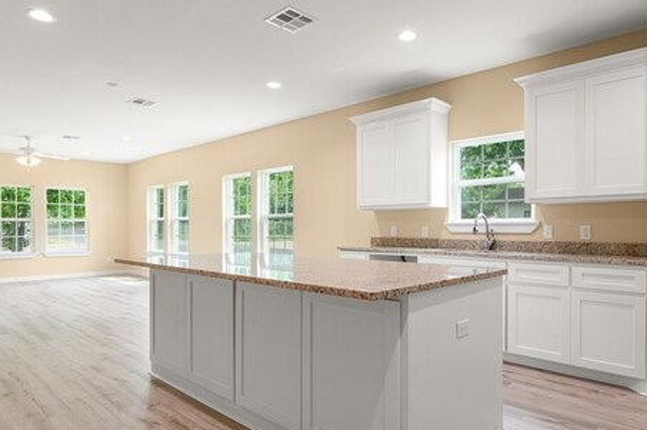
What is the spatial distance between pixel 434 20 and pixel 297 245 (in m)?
3.81

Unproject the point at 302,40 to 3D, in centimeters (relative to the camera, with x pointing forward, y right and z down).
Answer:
(377, -17, -144)

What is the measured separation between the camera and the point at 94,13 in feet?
10.8

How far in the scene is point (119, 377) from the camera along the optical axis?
3370 mm

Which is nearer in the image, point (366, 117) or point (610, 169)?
point (610, 169)

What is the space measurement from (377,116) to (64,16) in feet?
9.62

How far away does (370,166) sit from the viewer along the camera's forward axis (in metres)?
4.97

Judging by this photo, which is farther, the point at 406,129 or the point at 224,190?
the point at 224,190

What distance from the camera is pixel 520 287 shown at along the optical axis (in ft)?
11.6

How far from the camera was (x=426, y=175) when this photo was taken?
4459 mm

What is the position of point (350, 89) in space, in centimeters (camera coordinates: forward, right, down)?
(505, 31, -140)

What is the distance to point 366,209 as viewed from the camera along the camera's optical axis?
5175mm

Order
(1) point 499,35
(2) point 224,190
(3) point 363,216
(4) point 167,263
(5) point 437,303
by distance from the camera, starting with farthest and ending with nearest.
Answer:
1. (2) point 224,190
2. (3) point 363,216
3. (1) point 499,35
4. (4) point 167,263
5. (5) point 437,303

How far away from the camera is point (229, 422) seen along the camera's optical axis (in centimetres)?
260

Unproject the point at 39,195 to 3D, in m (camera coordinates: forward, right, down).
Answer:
(9.41, -5.92, -0.40)

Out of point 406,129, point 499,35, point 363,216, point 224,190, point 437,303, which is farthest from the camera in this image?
point 224,190

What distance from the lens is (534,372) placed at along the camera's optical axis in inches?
135

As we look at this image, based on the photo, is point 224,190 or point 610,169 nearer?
point 610,169

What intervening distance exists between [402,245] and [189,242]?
16.1 ft

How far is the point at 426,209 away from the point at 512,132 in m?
1.18

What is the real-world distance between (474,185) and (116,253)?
8948mm

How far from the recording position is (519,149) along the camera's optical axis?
13.8 ft

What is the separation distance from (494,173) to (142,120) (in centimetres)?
486
